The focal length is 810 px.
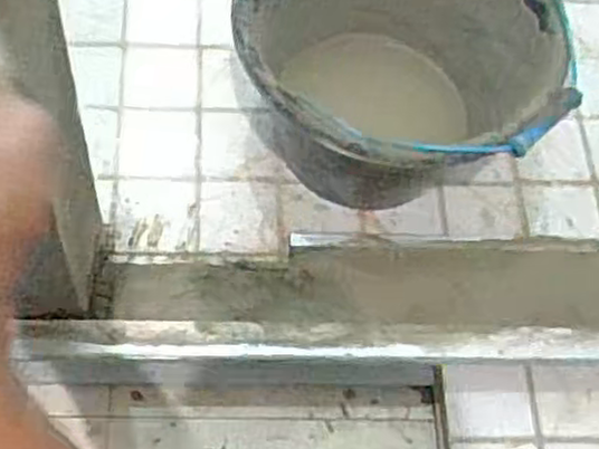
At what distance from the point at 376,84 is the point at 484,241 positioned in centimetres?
18.3

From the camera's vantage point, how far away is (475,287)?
769mm

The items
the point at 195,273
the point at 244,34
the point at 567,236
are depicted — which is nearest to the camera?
the point at 244,34

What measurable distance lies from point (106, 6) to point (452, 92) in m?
0.403

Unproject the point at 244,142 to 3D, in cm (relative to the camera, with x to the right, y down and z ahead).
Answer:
(-5.8, -8.6, 85.0)

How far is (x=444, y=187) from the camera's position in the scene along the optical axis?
0.841m

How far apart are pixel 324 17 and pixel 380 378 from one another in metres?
0.347

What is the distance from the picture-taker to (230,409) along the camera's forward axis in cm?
73.6

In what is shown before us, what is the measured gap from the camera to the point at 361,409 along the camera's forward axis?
0.758 meters

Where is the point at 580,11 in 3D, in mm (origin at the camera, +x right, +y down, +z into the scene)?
(329, -250, 962)

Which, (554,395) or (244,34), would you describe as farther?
(554,395)

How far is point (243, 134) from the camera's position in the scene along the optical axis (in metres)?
0.855

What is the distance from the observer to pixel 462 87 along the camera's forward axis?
0.754 meters

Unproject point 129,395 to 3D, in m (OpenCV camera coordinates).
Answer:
(-0.154, 0.154, 0.730)

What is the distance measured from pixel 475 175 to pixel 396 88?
0.458 feet

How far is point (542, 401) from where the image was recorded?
2.481ft

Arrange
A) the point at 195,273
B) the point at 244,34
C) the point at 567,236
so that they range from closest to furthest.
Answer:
1. the point at 244,34
2. the point at 195,273
3. the point at 567,236

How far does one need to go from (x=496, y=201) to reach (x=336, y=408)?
0.272 meters

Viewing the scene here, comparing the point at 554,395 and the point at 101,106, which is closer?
the point at 554,395

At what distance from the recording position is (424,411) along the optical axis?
0.755 metres

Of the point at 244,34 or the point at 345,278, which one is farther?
the point at 345,278

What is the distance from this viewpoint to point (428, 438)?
29.47 inches

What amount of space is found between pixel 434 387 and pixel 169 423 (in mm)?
244
